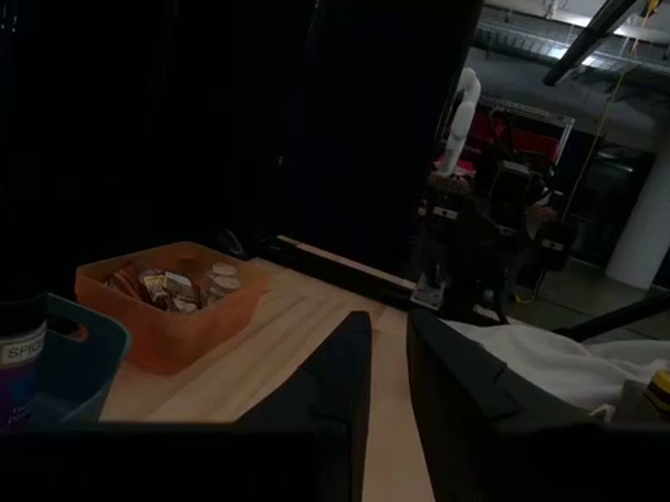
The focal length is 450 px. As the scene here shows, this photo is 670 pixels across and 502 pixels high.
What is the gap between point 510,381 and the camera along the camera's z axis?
6.8cm

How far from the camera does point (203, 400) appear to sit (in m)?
0.405

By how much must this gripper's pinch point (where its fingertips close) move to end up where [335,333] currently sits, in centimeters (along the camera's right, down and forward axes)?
(-1.4, -0.3, -1.8)

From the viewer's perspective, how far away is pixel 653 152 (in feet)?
13.335

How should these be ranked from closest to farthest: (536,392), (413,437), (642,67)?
(536,392) < (413,437) < (642,67)

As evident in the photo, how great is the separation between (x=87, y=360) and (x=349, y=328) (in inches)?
12.61

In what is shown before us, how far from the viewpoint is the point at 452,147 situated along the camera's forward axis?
2.310 metres

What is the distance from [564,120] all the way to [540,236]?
421.9 centimetres

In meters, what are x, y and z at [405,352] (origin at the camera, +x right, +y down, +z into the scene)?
(0.095, 0.137, 0.607)

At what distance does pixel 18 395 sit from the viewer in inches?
10.77

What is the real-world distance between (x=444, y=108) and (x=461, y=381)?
1.346 metres

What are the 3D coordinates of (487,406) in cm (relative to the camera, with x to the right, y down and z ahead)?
(2.1, 2.2, 6.2)

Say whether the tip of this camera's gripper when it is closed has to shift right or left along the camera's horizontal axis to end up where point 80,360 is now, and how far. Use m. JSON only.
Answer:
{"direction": "left", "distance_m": 0.207}

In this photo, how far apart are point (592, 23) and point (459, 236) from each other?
11.981ft

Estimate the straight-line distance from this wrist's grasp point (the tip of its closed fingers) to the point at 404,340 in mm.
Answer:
547

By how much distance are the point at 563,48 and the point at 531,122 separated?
671 mm

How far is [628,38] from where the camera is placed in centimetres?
359.5

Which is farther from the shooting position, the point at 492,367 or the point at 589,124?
the point at 589,124

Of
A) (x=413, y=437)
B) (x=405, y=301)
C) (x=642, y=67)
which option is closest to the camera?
(x=413, y=437)

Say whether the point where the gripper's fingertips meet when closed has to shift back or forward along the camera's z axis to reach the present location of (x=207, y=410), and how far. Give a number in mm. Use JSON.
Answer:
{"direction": "forward", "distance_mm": 286}

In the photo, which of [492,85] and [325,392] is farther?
[492,85]

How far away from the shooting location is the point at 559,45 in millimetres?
3920

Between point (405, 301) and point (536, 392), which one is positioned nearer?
point (536, 392)

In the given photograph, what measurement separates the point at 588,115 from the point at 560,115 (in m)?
0.250

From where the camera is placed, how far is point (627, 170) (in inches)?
162.90

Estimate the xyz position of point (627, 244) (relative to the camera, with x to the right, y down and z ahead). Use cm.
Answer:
(277.3, -5.8, 416.2)

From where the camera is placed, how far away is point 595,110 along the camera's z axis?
4152mm
